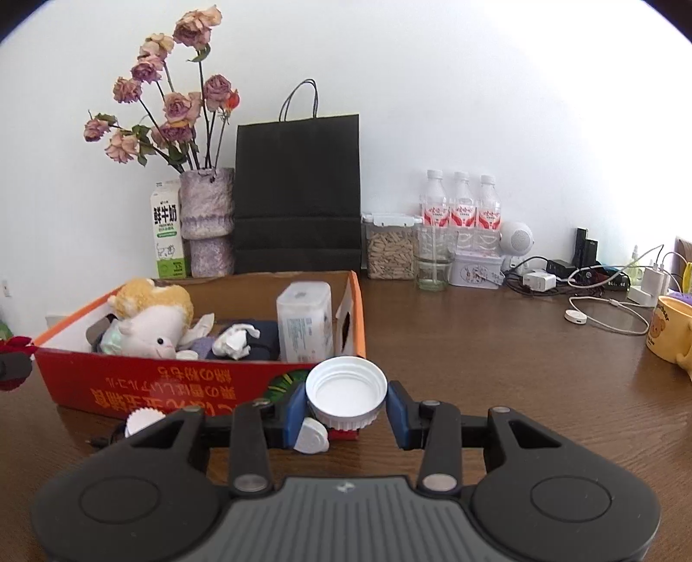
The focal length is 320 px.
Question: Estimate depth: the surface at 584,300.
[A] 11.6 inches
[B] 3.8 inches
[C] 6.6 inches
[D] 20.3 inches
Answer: D

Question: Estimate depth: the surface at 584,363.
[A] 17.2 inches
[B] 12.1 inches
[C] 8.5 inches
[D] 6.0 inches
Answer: B

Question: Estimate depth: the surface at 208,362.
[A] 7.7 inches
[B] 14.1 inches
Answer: A

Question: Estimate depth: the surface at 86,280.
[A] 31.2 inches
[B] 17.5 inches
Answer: A

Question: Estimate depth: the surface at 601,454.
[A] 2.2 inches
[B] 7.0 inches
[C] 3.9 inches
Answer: B

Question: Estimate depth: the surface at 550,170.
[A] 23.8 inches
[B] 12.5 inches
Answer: A

